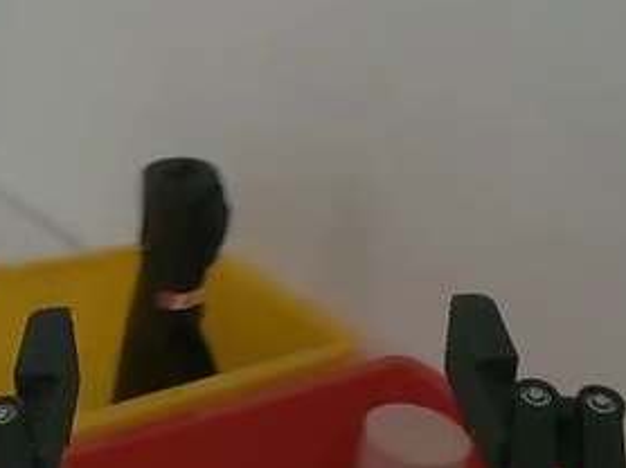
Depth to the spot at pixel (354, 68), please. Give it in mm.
Roughly 545 millimetres

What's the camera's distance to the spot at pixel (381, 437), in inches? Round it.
Roughly 17 inches

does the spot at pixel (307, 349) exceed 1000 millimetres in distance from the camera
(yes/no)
No

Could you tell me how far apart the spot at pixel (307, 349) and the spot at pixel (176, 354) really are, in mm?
Roughly 87 millimetres

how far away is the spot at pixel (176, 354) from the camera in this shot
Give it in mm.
Roughly 513 millimetres

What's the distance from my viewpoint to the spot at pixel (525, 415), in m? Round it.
Roughly 0.15 metres

